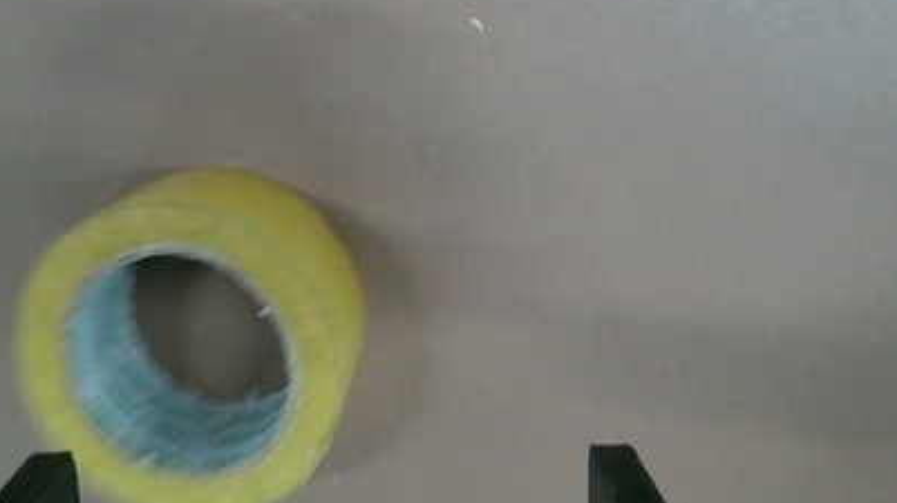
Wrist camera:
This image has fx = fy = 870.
(1) Planning a pinch grasp: is the tape narrower than the 0.2 m finger gap? True or false?
Solution: True
(2) distance from camera to the tape?
Solution: 0.288 m
